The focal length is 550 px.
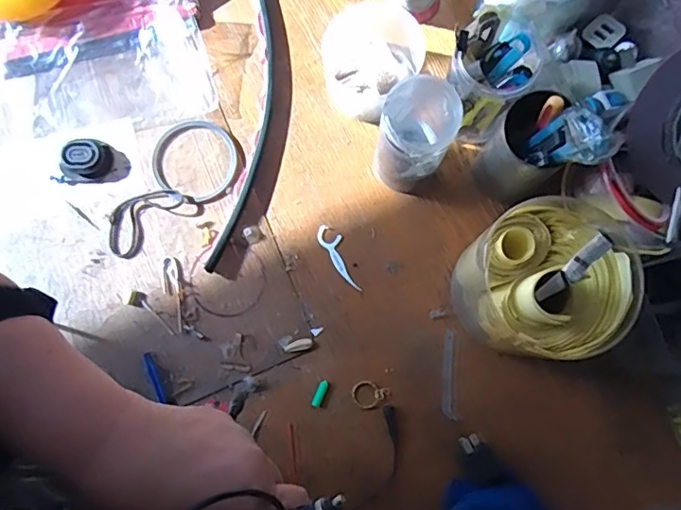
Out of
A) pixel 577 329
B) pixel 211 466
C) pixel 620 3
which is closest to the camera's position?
pixel 211 466

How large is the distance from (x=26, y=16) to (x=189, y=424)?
0.521m

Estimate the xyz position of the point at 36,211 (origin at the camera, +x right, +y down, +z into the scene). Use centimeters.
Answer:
(-30.5, -4.4, 55.0)

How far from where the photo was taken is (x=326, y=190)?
1.827 feet

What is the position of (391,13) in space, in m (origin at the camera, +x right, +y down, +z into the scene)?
(0.051, -0.244, 0.553)

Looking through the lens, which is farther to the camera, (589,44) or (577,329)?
(589,44)

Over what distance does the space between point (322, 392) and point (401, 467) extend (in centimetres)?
9.9

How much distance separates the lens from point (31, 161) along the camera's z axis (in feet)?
1.807

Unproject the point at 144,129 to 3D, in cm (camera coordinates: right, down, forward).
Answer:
(-20.2, -12.9, 56.5)

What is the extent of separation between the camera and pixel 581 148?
39.8cm

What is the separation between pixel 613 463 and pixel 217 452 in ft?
1.286

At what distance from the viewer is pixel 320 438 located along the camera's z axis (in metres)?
0.513

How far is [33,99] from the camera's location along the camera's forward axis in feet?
1.865

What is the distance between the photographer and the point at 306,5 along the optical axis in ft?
1.953

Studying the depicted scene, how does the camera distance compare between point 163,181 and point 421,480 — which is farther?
point 163,181

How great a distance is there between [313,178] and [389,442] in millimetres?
268

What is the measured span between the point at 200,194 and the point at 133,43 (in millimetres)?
175

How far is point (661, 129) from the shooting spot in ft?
1.393

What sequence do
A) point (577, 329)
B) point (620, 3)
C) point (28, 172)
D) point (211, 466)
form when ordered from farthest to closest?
point (28, 172) → point (620, 3) → point (577, 329) → point (211, 466)

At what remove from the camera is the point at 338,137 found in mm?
566

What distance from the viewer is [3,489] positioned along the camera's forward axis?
11.98 inches

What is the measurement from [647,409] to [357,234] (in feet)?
1.026
